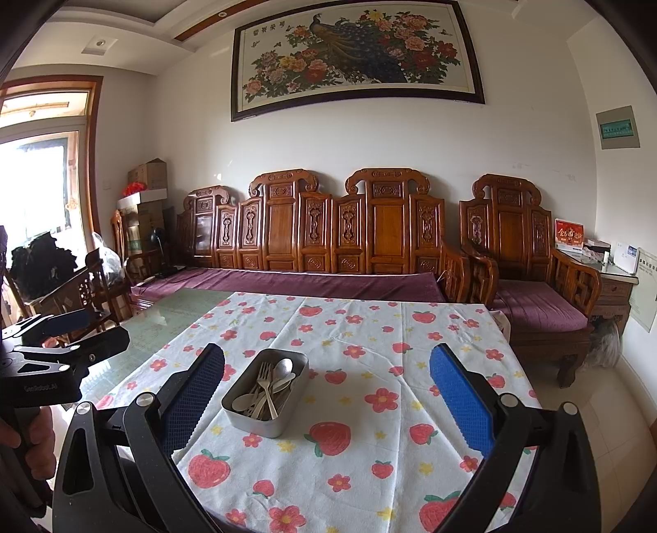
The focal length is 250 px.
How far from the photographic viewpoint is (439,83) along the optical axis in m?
1.135

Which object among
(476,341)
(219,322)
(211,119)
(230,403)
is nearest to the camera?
(230,403)

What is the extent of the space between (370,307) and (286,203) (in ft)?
3.494

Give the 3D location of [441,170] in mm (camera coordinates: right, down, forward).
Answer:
(711, -659, 1359)

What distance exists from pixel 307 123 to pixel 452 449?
1798 mm

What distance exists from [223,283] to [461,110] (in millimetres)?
1877

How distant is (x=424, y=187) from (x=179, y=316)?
56.79 inches

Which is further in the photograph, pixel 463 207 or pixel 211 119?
pixel 211 119

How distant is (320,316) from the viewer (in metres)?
0.830

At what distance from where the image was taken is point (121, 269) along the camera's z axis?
4.963 feet

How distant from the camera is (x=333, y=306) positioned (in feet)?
2.927

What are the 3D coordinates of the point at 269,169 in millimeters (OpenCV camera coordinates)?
(-407, -760, 1655)

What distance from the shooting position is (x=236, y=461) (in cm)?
32.7

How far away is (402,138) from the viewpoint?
4.461 ft

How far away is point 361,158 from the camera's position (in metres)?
1.473

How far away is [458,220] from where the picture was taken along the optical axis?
1418 mm

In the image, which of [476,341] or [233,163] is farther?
[233,163]

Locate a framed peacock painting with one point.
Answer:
[352,57]
